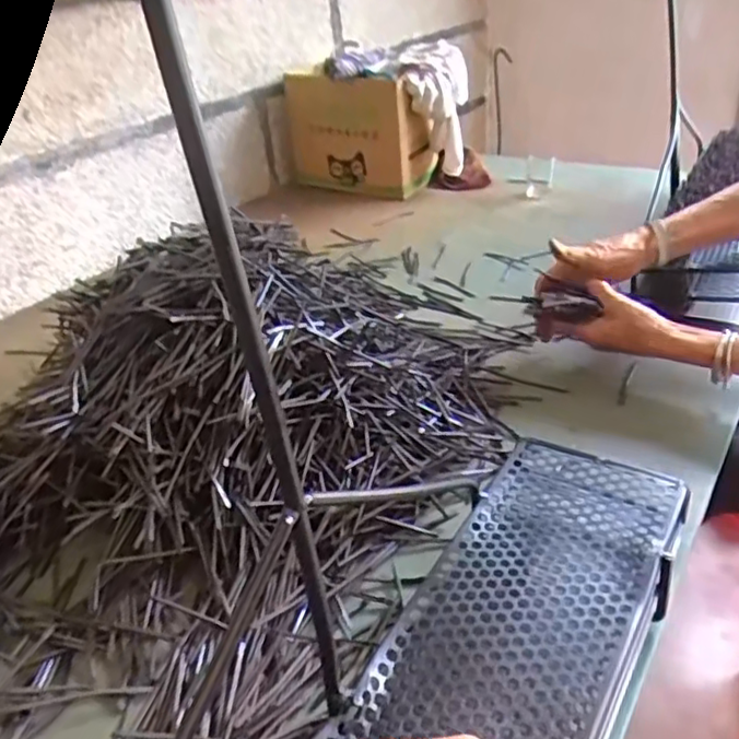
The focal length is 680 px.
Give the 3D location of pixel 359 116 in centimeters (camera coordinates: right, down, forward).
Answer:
(-2.2, -53.4, 143.6)

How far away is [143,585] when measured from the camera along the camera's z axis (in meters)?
0.62

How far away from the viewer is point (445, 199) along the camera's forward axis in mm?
1428

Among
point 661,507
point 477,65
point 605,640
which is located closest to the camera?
point 605,640

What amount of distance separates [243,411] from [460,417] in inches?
10.05

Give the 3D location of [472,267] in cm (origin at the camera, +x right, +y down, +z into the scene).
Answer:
(18.0, -17.8, 118.7)

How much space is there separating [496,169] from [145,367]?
109.0 cm

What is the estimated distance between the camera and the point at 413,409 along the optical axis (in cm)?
73.3

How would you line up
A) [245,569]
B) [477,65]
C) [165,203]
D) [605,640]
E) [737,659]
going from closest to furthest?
[605,640] → [245,569] → [737,659] → [165,203] → [477,65]

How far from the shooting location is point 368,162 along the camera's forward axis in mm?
1488

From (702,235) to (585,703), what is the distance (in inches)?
25.80

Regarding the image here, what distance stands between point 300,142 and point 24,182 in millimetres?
617

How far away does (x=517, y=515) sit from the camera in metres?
0.56

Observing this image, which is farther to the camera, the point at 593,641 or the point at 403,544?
the point at 403,544

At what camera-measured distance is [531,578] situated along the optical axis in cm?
49.5

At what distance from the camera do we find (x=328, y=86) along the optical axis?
4.664 ft

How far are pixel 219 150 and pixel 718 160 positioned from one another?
3.396 ft

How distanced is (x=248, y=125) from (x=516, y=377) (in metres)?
0.99

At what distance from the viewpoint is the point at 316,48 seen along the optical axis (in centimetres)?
166.3

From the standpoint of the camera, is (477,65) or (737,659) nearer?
(737,659)

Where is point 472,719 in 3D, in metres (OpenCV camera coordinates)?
(0.062, 0.211, 0.410)

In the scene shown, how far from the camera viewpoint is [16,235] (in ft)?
3.79

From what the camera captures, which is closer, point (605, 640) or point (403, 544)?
point (605, 640)
